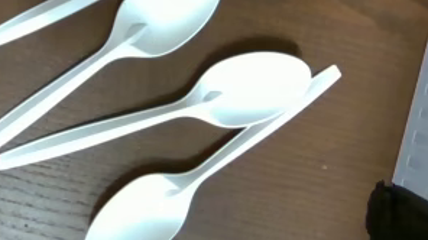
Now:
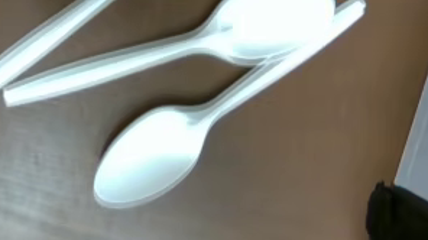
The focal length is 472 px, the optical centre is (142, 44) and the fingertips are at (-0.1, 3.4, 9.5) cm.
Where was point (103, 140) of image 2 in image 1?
[92, 205]
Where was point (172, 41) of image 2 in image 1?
[159, 110]
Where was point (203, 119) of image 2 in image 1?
[190, 183]
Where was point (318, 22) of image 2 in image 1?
[296, 89]
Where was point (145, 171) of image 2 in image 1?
[132, 237]
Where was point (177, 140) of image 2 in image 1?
[164, 206]
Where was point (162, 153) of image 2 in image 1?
[150, 219]
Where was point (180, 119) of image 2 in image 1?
[166, 184]
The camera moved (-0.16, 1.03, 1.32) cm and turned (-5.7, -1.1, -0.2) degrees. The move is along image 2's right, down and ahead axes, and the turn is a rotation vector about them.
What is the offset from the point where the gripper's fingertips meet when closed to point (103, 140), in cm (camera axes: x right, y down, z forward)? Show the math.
Match in image 1: (92, 205)
Lens distortion: small
Corrected for the turn = (92, 205) rotated by (5.7, 1.1, 0.2) degrees = (102, 154)
Parallax in y = 154 − 140 = 14 px
Pixels from centre = 154 − 44 = 110 px
Depth = (focal length × move down − pixels from centre × move ahead) / parallax = (472 × 1.03 − 110 × 1.32) / 14 = (486.16 − 145.2) / 14 = 340.96 / 14 = 24.4 cm
Right of the camera = (x − centre x) × depth / focal length = (103 − 142) × 24.4 / 472 = -2.0 cm
Down from the camera = (y − centre y) × depth / focal length = (140 − 44) × 24.4 / 472 = 5.0 cm
Offset = (right, down, depth) − fingertips = (-2.0, 5.0, 24.4) − (-0.1, 3.4, 9.5) = (-1.9, 1.6, 14.9) cm
Between the fingers? no
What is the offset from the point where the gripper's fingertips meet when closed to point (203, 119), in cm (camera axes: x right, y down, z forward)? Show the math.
Match in image 1: (190, 183)
Lens distortion: small
Corrected for the turn = (190, 183) rotated by (5.7, 1.1, 0.2) degrees = (198, 134)
Parallax in y = 134 − 119 = 15 px
Pixels from centre = 134 − 44 = 90 px
Depth = (focal length × move down − pixels from centre × move ahead) / parallax = (472 × 1.03 − 90 × 1.32) / 15 = (486.16 − 118.8) / 15 = 367.36 / 15 = 24.5 cm
Right of the camera = (x − centre x) × depth / focal length = (203 − 142) × 24.5 / 472 = 3.2 cm
Down from the camera = (y − centre y) × depth / focal length = (119 − 44) × 24.5 / 472 = 3.9 cm
Offset = (right, down, depth) − fingertips = (3.2, 3.9, 24.5) − (-0.1, 3.4, 9.5) = (3.3, 0.5, 15.0) cm
Between the fingers? no
